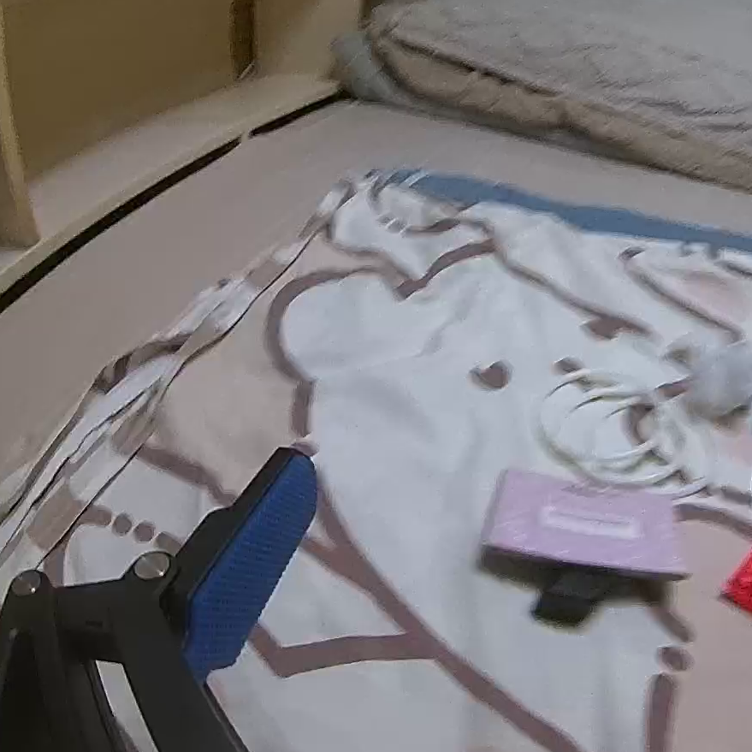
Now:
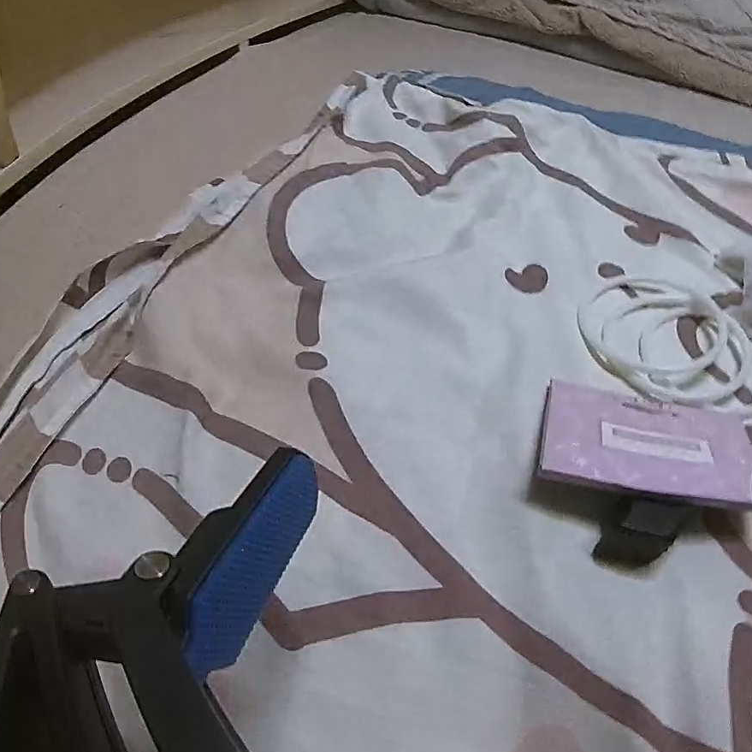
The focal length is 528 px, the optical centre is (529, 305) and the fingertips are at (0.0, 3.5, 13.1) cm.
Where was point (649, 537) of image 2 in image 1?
[576, 600]
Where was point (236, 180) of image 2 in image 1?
[239, 284]
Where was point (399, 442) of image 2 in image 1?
[374, 518]
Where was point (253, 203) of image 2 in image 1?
[254, 308]
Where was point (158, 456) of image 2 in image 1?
[177, 523]
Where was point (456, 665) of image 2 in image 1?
[412, 695]
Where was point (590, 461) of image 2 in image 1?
[528, 537]
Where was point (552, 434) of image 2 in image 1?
[500, 514]
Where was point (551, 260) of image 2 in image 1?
[513, 358]
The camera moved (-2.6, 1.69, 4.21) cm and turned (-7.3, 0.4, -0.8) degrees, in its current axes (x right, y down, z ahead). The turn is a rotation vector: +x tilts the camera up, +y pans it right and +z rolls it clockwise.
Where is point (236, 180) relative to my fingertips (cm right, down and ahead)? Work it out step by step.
Same point in image 1: (239, 284)
Lens distortion: too large to triangulate
Depth ~ 26.2 cm
Right of the camera ~ -16.7 cm
Down from the camera ~ -7.1 cm
Offset = (right, down, depth) - fingertips = (-16.7, -7.1, 26.2) - (0.0, 3.5, 13.1) = (-16.7, -10.6, 13.1) cm
Would the fingertips close on that exact spot? no
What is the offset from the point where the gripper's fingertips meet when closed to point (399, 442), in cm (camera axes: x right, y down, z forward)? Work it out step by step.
Same point in image 1: (374, 518)
Lens distortion: too large to triangulate
Depth ~ 19.8 cm
Right of the camera ~ -5.1 cm
Down from the camera ~ 5.4 cm
Offset = (right, down, depth) - fingertips = (-5.1, 5.4, 19.8) - (0.0, 3.5, 13.1) = (-5.1, 1.9, 6.7) cm
Would the fingertips close on that exact spot? no
